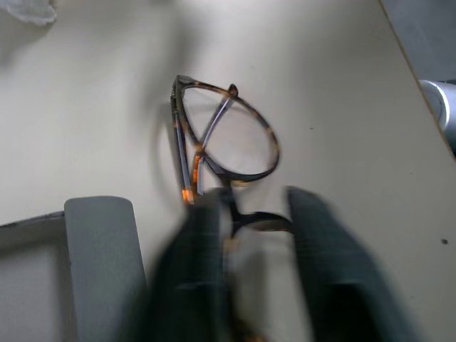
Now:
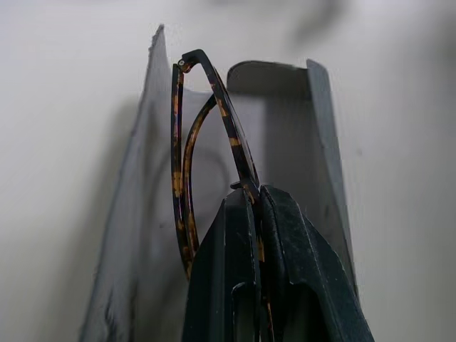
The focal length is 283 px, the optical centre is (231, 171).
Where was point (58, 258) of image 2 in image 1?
out of view
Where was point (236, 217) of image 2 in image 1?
on the gripper
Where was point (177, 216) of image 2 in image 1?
on the gripper
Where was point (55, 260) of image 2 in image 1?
out of view
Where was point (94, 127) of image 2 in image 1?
out of view
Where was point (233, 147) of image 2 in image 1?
moved
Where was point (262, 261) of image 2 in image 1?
on the gripper
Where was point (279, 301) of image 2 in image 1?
on the gripper
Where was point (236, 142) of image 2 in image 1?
moved
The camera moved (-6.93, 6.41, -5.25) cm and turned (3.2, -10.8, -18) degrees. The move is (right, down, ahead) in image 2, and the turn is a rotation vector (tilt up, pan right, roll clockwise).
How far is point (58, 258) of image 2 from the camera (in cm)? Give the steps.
Match in image 1: out of view, so can't triangulate
Depth by eye ≈ 12.9 cm
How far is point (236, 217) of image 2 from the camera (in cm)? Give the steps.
Match in image 1: it moves with the camera, so can't triangulate
Depth by eye ≈ 7.5 cm
